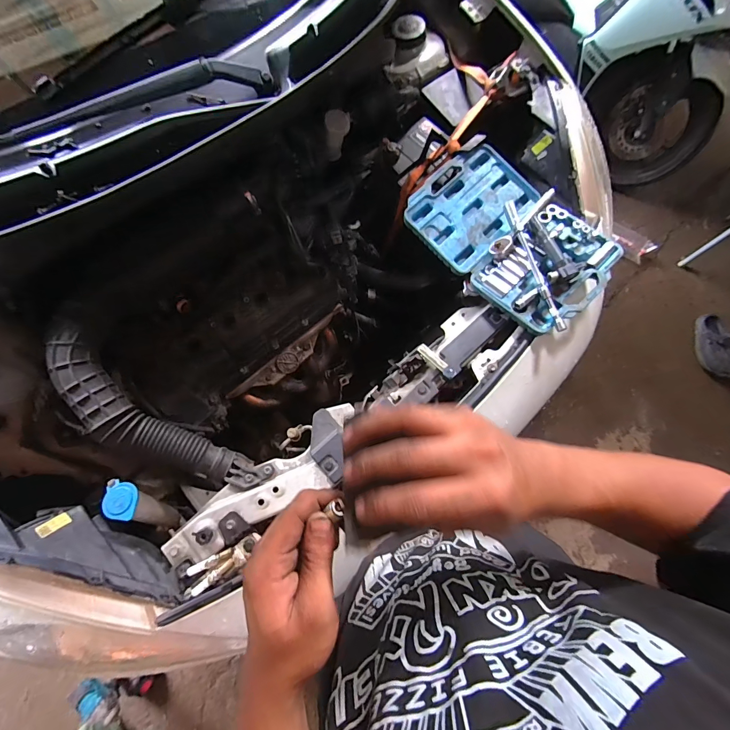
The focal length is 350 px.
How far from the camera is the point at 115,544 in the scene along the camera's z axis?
21.28 inches

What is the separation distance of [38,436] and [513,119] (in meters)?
1.246

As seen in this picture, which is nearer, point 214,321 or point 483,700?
point 483,700

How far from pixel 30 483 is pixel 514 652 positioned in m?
0.889

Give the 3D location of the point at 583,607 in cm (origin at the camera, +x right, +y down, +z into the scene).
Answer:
(15.7, 17.5, 25.5)

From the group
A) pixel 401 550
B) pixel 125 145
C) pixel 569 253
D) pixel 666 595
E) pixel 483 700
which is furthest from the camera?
pixel 569 253

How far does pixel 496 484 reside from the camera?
7.94 inches

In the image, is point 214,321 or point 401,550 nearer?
point 401,550

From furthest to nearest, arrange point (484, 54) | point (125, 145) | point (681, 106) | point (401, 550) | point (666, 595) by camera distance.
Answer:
1. point (681, 106)
2. point (484, 54)
3. point (125, 145)
4. point (401, 550)
5. point (666, 595)

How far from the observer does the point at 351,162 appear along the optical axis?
844 millimetres

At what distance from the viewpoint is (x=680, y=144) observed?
1.555 meters

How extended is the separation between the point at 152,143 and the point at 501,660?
2.582 ft

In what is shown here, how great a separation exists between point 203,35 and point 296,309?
0.500m

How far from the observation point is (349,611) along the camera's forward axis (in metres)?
0.371

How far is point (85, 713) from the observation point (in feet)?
2.922

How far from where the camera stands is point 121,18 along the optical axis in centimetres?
60.2

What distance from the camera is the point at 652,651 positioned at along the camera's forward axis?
202 millimetres

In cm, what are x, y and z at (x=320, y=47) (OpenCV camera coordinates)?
(-8.0, -57.6, 64.0)

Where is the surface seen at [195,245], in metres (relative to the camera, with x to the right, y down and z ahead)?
(-0.318, -0.224, 0.663)

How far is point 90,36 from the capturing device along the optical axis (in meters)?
0.590

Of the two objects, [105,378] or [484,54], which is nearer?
[105,378]

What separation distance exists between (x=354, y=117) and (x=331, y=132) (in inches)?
3.54

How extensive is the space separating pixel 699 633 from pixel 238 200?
2.601ft
